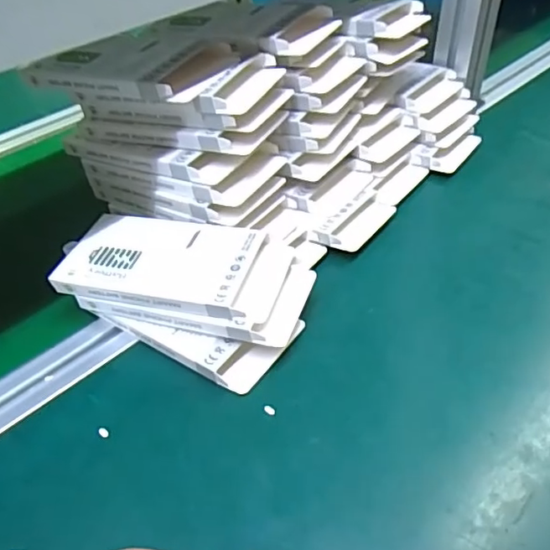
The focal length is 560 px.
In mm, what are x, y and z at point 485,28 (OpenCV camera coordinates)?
(198, -232, 555)

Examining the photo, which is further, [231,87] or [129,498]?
[231,87]

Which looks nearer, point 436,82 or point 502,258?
point 502,258

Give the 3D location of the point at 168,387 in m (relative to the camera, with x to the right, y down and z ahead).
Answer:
(-0.069, 0.074, 0.359)

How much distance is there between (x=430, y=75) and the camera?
567mm

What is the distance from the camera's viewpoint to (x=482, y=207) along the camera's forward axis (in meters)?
0.50

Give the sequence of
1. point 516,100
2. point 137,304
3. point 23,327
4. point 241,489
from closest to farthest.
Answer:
point 241,489, point 137,304, point 23,327, point 516,100

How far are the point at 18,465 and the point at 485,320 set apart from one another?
1.052 ft

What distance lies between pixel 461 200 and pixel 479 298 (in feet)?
0.40

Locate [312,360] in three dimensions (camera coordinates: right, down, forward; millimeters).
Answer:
(25, 57, 368)

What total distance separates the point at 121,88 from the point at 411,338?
10.48 inches

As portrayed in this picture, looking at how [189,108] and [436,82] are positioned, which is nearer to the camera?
[189,108]

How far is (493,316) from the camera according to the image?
0.40 meters

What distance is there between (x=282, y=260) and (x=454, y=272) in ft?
0.47

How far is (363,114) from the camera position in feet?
1.66

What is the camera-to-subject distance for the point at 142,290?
1.210ft

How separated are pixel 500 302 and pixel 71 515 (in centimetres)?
32.1

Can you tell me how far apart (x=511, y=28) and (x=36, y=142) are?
726 millimetres

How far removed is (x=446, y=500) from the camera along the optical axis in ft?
0.97

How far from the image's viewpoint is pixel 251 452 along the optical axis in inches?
12.48

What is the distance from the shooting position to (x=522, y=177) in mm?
534

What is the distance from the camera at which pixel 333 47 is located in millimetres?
480

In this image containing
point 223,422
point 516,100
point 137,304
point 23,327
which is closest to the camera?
point 223,422
